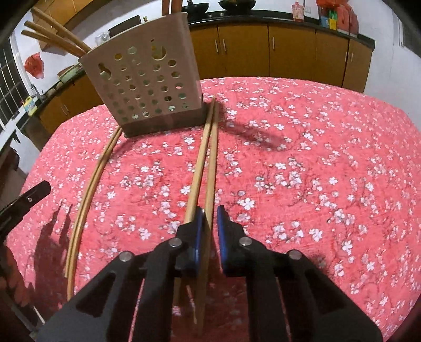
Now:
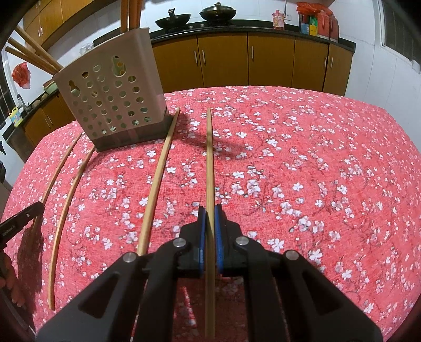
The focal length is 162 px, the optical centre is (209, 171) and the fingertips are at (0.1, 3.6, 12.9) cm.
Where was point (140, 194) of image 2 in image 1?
[181, 181]
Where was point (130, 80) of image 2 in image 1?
[170, 64]
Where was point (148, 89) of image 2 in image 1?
[188, 75]
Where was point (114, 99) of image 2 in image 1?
[150, 83]
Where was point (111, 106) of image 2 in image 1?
[146, 90]
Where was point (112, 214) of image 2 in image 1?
[149, 202]
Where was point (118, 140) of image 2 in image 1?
[150, 126]
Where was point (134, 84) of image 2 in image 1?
[173, 68]
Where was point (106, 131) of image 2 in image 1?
[139, 116]
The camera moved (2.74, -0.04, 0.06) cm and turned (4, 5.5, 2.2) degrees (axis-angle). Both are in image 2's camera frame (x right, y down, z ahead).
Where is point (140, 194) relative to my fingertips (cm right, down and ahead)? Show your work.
In image 1: (181, 181)
Lens distortion: too large to triangulate
Estimated depth ≈ 14.9 cm
Right of the camera ≈ -6.9 cm
Down from the camera ≈ 2.2 cm
Offset = (right, down, depth) − fingertips = (-6.9, 2.2, 14.9) − (0.1, 3.6, 12.9) = (-7.0, -1.4, 2.0) cm
Would closing now pinch that exact spot? no
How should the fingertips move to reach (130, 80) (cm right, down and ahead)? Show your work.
In image 1: (170, 64)
Lens distortion: too large to triangulate
Estimated depth ≈ 14.0 cm
Right of the camera ≈ -8.6 cm
Down from the camera ≈ -9.9 cm
Offset = (right, down, depth) − fingertips = (-8.6, -9.9, 14.0) − (0.1, 3.6, 12.9) = (-8.7, -13.5, 1.1) cm
Would closing now pinch that exact spot? no
